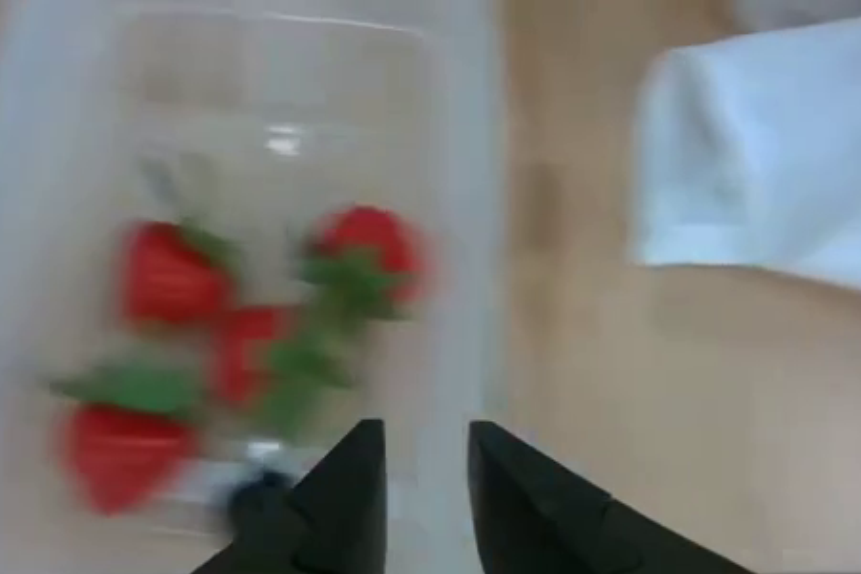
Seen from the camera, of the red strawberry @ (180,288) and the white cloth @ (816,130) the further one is the white cloth.
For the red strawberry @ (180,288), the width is 3 cm.
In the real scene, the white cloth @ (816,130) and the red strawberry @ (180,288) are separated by 19 cm, point to point.
